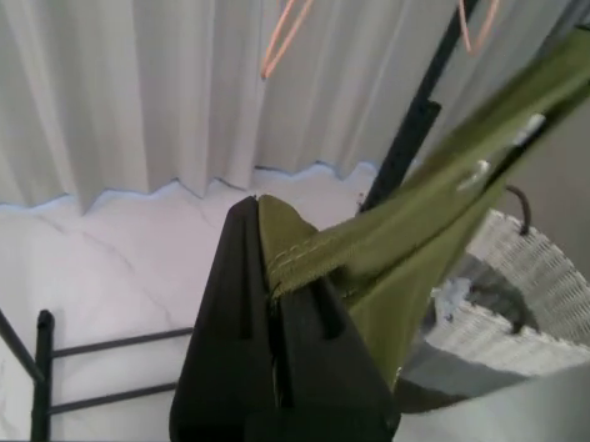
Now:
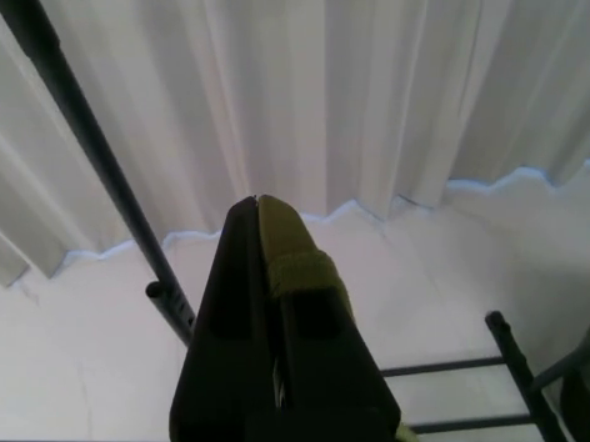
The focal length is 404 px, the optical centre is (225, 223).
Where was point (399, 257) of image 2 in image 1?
[214, 232]
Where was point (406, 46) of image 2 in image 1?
[205, 23]
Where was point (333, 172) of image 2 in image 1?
[152, 148]
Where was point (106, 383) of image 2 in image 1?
out of view
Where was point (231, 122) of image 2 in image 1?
[42, 74]
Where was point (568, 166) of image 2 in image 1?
[347, 163]
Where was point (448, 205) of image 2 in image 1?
[258, 191]
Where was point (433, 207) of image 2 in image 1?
[246, 192]
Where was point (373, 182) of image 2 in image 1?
[191, 163]
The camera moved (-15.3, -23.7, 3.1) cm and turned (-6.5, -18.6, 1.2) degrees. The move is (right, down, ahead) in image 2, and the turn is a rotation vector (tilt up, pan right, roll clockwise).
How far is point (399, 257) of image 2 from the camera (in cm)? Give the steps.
In image 1: (214, 232)
Lens distortion: small
Without the rotation = (214, 232) rotated by (6.5, 18.6, -1.2) degrees = (349, 184)
Shift in y = 184 - 257 = -73 px
Pixels from centre = 184 - 223 = -39 px
Depth = (focal length * move down - pixels from centre * move ahead) / shift = (404 * (-23.7) - (-39) * 3.1) / (-73) = (-9574.8 - (-120.9)) / (-73) = -9453.9 / (-73) = 129.5 cm
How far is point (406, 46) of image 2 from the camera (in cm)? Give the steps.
In image 1: (205, 23)
Lens distortion: small
Without the rotation = (205, 23) rotated by (6.5, 18.6, -1.2) degrees = (337, -48)
Shift in y = -48 - 46 = -94 px
Pixels from centre = -48 - 223 = -271 px
Depth = (focal length * move down - pixels from centre * move ahead) / shift = (404 * (-23.7) - (-271) * 3.1) / (-94) = (-9574.8 - (-840.1)) / (-94) = -8734.7 / (-94) = 92.9 cm
